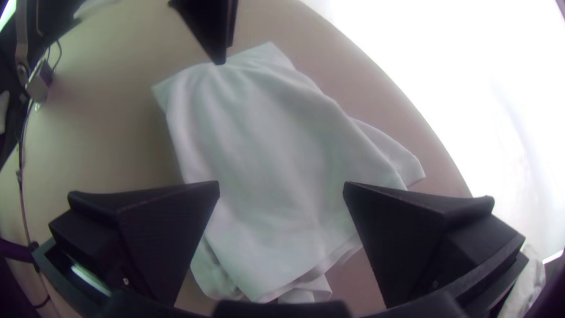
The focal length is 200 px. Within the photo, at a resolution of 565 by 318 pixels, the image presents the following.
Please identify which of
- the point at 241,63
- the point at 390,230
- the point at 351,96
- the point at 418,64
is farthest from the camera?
the point at 418,64

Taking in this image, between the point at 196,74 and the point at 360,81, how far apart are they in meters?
0.264

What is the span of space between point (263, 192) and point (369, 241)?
0.107 meters

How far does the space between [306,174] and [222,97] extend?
11.4 cm

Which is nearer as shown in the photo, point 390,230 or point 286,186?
point 390,230

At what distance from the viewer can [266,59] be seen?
25.3 centimetres

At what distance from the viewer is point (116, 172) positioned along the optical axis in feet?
0.598

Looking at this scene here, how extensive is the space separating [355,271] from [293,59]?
0.320 meters

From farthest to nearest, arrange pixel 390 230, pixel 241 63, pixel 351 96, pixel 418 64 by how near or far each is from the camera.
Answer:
pixel 418 64 > pixel 351 96 > pixel 241 63 > pixel 390 230

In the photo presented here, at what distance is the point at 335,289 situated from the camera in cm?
17.0

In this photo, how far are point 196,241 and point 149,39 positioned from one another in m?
0.380

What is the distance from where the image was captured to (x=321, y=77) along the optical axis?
31.3 cm

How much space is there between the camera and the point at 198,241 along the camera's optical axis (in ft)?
0.264

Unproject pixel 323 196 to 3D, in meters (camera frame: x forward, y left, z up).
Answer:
(0.176, -0.037, -0.057)

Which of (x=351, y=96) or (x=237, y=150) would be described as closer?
(x=237, y=150)

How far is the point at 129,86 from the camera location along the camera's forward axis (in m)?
0.238

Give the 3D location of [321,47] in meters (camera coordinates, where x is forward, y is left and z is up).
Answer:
(0.354, -0.072, 0.164)

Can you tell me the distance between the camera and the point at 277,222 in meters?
0.157

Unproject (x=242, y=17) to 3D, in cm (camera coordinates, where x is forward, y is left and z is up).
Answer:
(36.0, 8.4, 24.2)

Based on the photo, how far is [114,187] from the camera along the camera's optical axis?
173 millimetres

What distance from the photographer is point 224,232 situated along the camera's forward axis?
143mm

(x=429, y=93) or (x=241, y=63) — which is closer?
(x=241, y=63)

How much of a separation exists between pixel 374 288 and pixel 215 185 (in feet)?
0.746
